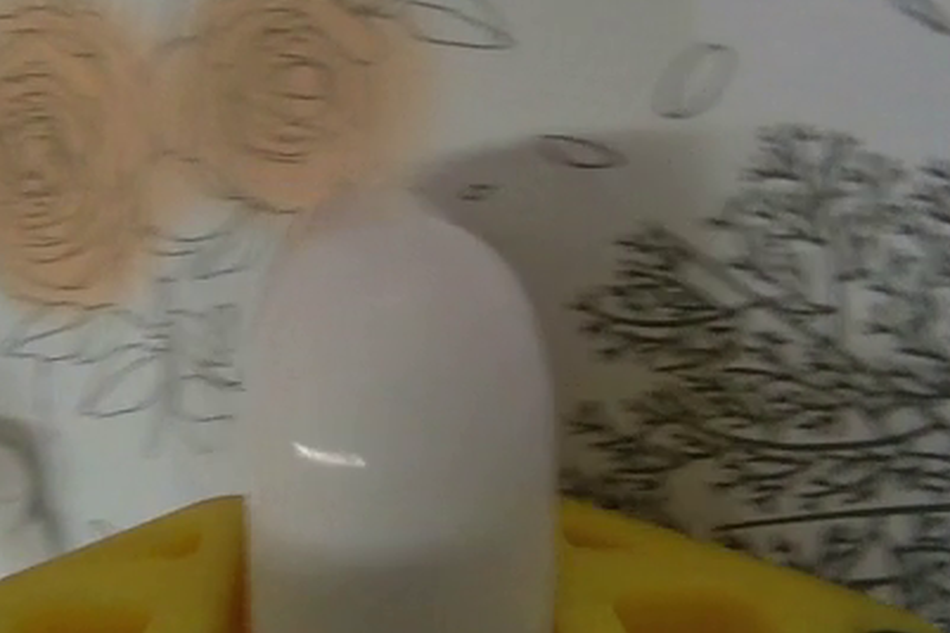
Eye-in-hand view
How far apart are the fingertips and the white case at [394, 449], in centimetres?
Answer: 3.1 centimetres
